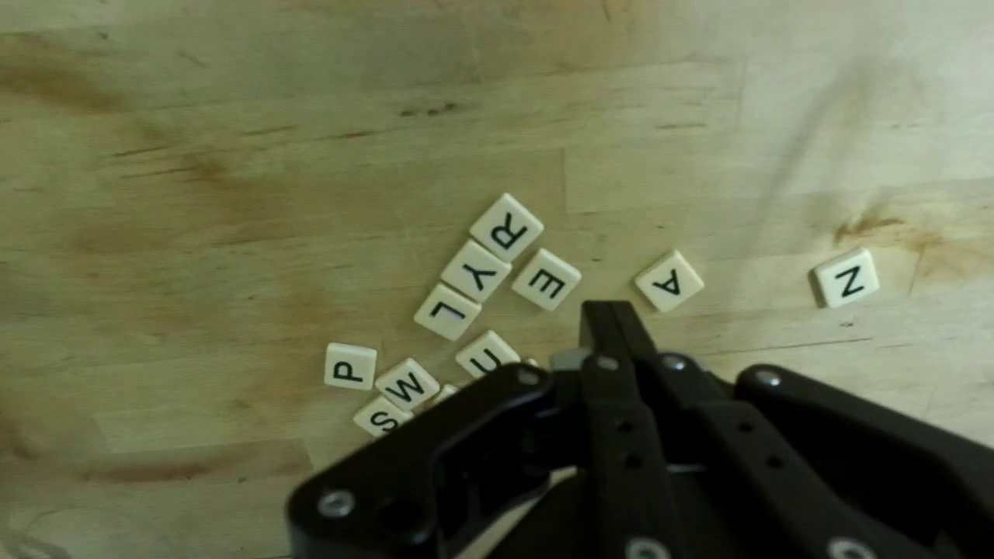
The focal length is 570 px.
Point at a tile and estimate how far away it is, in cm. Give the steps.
Pixel: (670, 281)
Opposite edges: (646, 299), (690, 266)
Size in the image = √((690 - 646)² + (299 - 266)²) = 55 px
Real size ≈ 2.0 cm
Distance = focal length × real size / size in the image = 570 × 2.0 / 55 = 20.7 cm
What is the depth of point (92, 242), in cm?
19.6
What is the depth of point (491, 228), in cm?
19.3
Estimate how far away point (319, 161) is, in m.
0.184
